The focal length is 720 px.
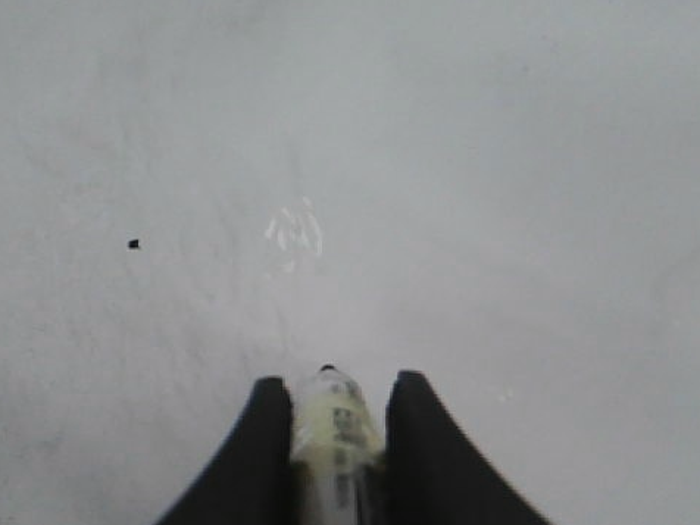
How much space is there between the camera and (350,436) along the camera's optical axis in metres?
0.102

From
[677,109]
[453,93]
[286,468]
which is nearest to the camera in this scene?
[286,468]

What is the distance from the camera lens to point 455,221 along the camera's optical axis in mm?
186

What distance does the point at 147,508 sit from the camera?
216 millimetres

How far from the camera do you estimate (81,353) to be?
0.756ft

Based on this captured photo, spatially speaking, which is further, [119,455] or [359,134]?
[119,455]

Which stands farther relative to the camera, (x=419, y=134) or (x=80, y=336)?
(x=80, y=336)

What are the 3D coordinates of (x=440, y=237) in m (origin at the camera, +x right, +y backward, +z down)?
(0.024, -0.187, -0.007)

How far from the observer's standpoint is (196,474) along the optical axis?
0.210 metres

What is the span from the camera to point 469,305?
182 mm

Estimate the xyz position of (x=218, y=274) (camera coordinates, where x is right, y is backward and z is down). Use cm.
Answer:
(-3.9, -21.3, 0.3)

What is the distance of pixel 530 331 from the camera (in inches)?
6.92

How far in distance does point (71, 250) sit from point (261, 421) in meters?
0.162

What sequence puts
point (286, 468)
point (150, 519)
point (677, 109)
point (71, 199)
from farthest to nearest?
point (71, 199) > point (150, 519) > point (677, 109) > point (286, 468)

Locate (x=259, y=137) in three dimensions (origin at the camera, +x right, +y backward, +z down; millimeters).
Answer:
(-27, -212, -37)

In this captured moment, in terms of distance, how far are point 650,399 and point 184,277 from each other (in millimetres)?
132

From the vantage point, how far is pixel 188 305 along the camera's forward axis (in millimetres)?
217

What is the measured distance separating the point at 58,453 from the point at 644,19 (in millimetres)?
209

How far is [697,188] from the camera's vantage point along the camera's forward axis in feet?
0.535

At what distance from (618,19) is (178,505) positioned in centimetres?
15.1

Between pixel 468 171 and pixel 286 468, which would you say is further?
pixel 468 171

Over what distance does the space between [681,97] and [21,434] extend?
218 millimetres
